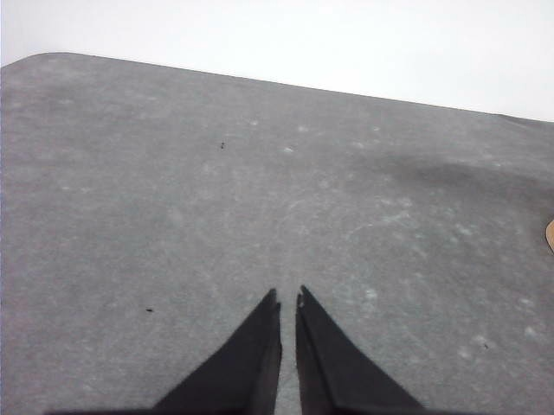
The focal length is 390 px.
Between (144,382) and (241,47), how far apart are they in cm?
58.7

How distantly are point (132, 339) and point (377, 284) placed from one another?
174 mm

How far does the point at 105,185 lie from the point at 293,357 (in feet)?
0.774

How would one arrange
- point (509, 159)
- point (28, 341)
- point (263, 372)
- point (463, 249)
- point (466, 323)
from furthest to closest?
point (509, 159), point (463, 249), point (466, 323), point (28, 341), point (263, 372)

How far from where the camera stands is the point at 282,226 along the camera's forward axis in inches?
13.61

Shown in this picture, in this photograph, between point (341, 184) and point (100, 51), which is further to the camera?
point (100, 51)

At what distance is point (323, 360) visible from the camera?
0.271 feet

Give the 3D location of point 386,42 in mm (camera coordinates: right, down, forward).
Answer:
(165, -275, 662)

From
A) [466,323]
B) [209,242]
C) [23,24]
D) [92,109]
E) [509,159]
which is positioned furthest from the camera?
[23,24]

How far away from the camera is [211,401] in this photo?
7.0 centimetres

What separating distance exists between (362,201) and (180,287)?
206mm

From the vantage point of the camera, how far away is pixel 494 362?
0.833ft

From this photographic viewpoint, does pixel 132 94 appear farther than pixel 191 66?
No

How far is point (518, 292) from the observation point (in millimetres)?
315

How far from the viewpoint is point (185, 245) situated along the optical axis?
0.306 m

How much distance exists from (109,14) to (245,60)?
229 millimetres

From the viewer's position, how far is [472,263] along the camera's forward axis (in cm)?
33.9

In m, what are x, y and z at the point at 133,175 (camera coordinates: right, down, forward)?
(-0.149, -0.031, 0.380)

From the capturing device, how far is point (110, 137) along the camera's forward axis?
1.434ft

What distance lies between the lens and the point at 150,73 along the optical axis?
0.643 m

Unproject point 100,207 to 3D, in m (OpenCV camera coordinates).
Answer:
(-0.156, 0.001, 0.330)

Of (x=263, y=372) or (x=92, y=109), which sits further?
(x=92, y=109)

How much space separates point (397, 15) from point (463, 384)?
0.582 meters
